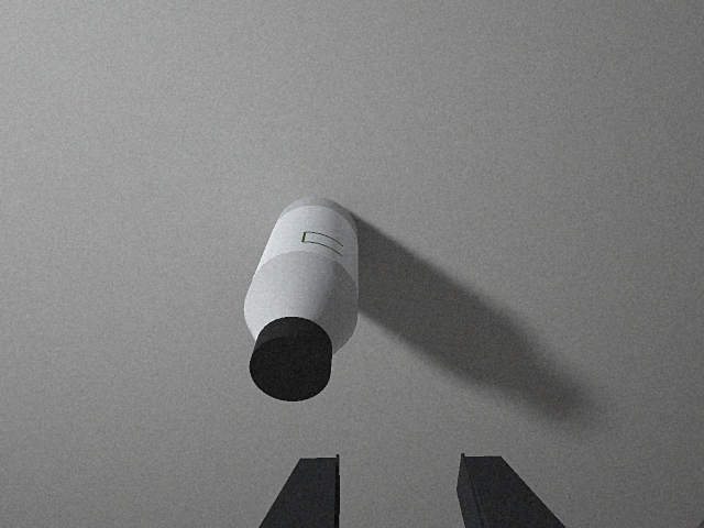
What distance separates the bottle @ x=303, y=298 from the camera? about 19.0 cm
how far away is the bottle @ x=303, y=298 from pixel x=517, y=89 about 16.1 cm
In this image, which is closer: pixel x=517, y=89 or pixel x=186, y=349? pixel x=517, y=89
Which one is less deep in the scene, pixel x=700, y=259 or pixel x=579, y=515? pixel x=700, y=259
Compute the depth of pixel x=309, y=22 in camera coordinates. about 23.8 cm
